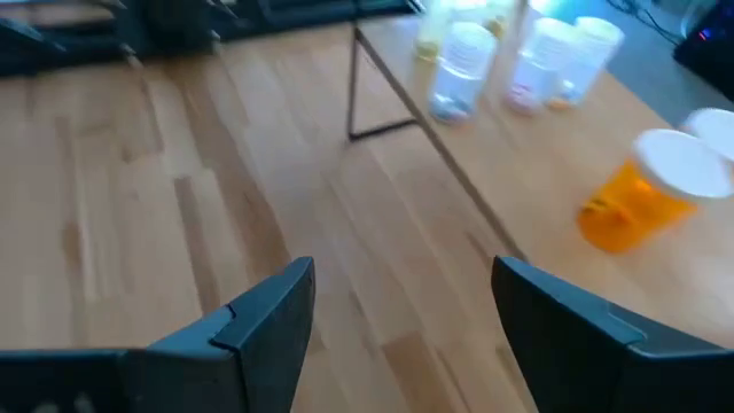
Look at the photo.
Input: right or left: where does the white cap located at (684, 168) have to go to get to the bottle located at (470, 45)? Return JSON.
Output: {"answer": "left"}
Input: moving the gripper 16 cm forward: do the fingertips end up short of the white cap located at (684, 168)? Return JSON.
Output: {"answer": false}
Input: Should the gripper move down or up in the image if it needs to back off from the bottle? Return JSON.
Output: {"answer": "down"}
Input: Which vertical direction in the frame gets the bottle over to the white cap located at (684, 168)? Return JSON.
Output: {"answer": "down"}
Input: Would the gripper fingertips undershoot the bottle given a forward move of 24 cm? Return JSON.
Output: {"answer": false}
